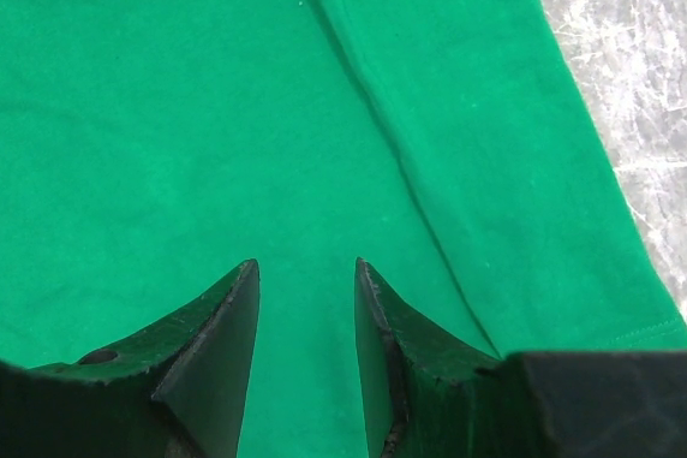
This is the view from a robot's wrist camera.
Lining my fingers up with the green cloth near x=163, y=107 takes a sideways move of 2.8in to the left.
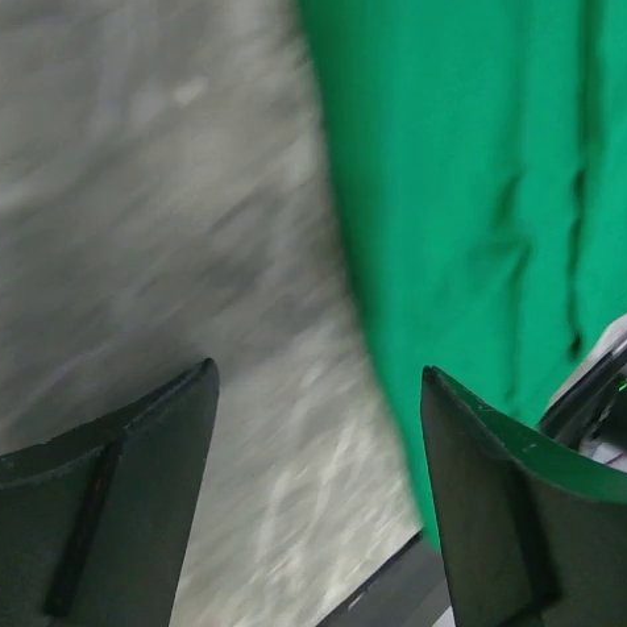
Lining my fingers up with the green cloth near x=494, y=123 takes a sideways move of 2.5in to the right.
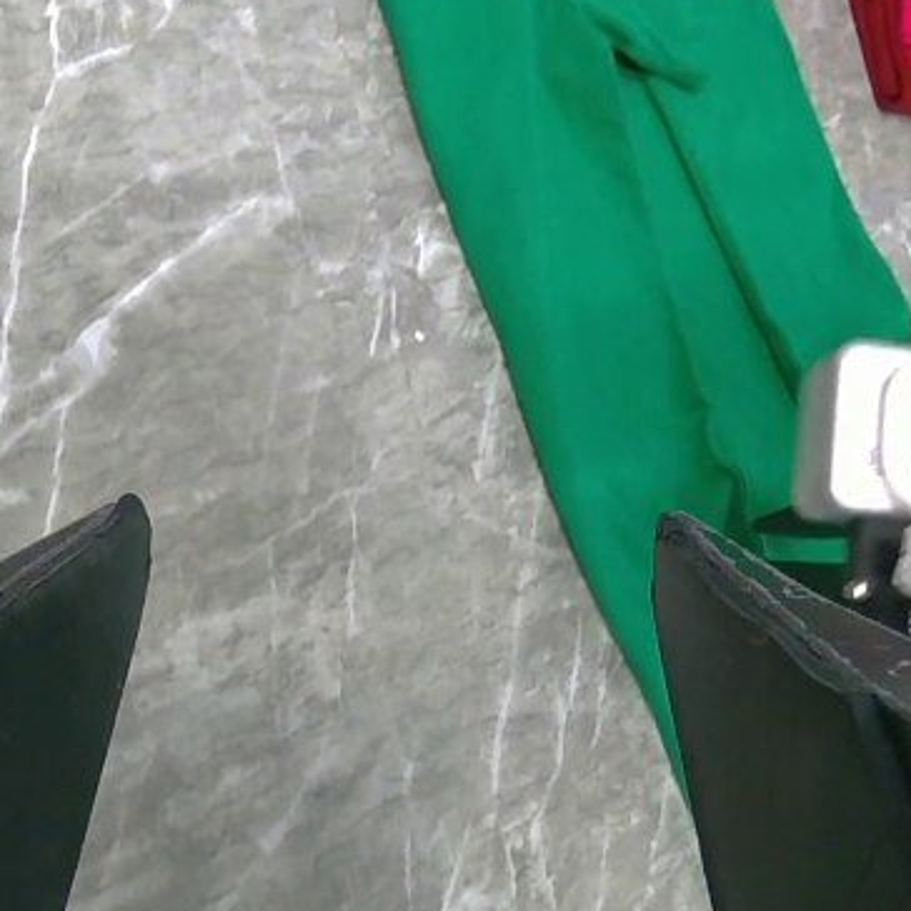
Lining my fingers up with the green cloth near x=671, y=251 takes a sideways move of 4.4in to the right.
